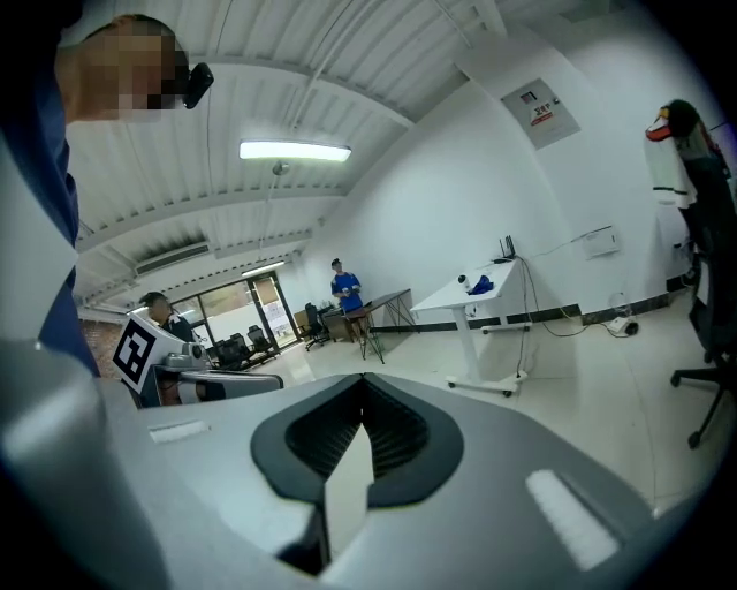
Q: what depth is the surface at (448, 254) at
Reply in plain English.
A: The camera is separated from the surface at (448, 254) by 1929 millimeters.
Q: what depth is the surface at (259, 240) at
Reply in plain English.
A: The camera is separated from the surface at (259, 240) by 3355 millimeters.
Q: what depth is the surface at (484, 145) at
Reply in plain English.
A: The camera is separated from the surface at (484, 145) by 1204 millimeters.
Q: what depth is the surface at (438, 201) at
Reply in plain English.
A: The camera is separated from the surface at (438, 201) by 1795 millimeters.
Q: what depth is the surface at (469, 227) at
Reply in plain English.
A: The camera is separated from the surface at (469, 227) by 1656 millimeters.
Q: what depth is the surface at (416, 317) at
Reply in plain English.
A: The camera is separated from the surface at (416, 317) by 2554 millimeters.
